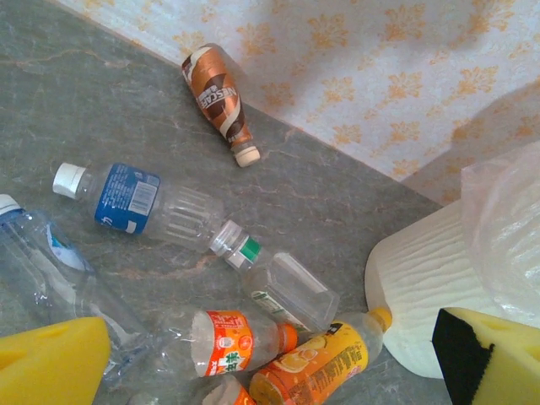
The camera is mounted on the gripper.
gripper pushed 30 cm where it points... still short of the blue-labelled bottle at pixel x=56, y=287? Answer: No
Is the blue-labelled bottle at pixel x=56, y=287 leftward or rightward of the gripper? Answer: Left
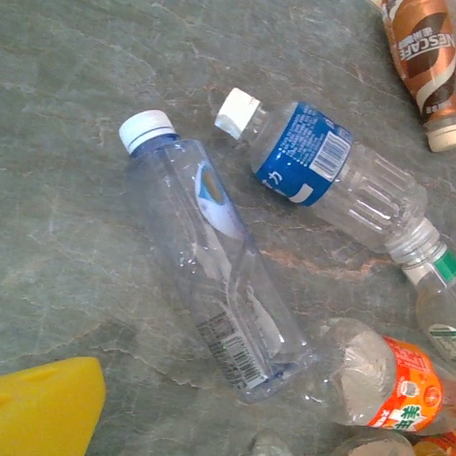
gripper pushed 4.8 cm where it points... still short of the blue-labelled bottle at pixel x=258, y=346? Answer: Yes
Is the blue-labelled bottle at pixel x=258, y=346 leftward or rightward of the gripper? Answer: Left
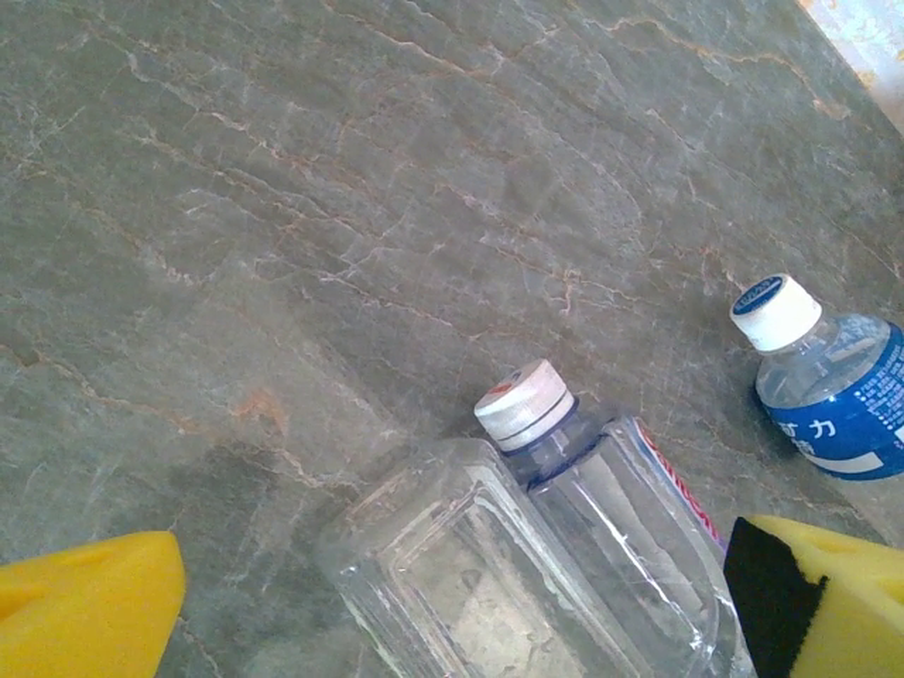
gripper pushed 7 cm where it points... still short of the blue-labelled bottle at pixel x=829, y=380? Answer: Yes
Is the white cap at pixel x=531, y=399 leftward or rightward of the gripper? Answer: Right
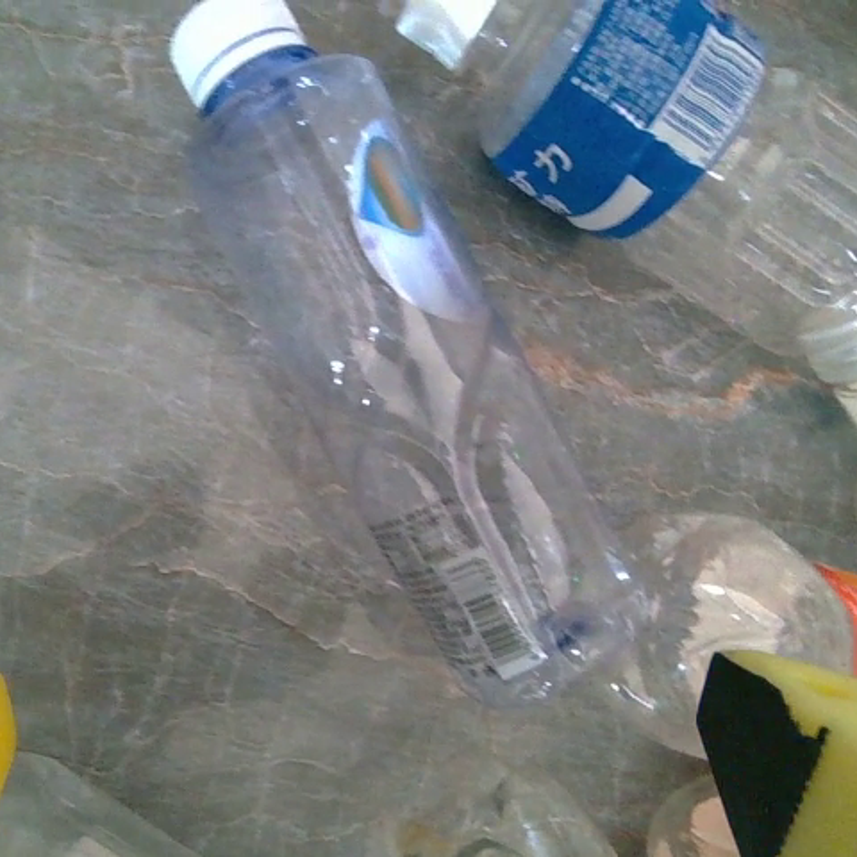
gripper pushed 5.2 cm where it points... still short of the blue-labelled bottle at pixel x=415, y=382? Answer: Yes
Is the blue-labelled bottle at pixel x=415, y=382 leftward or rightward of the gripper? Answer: Right
